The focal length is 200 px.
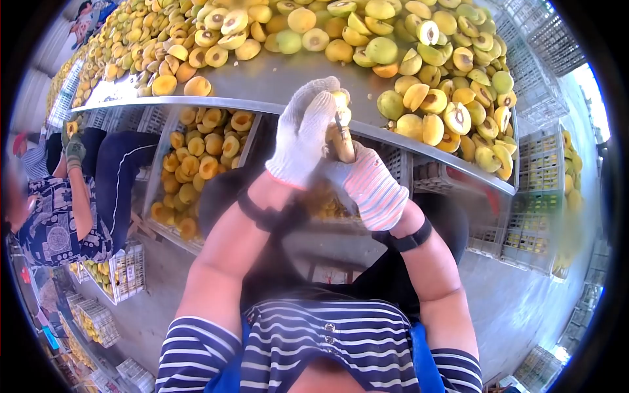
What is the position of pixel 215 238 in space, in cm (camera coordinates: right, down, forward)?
(-13.5, 6.4, 26.6)

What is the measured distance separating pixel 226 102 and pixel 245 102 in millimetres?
40

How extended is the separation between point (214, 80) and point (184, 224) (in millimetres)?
456

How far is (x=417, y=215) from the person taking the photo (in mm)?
248

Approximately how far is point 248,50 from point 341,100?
0.34 m

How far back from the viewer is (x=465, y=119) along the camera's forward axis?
0.952 ft

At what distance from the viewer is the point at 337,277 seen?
750 mm

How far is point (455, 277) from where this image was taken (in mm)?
237

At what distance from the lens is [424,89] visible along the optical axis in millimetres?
299

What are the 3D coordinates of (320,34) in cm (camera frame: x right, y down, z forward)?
(2.6, -36.1, 34.8)

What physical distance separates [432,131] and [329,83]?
21.5 centimetres

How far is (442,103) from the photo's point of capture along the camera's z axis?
0.29 m

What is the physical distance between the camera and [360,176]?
242 mm

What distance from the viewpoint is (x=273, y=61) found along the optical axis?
1.324 ft

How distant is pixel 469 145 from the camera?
32.4 cm

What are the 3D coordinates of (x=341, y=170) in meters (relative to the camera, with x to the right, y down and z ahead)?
(0.042, -0.030, 0.251)
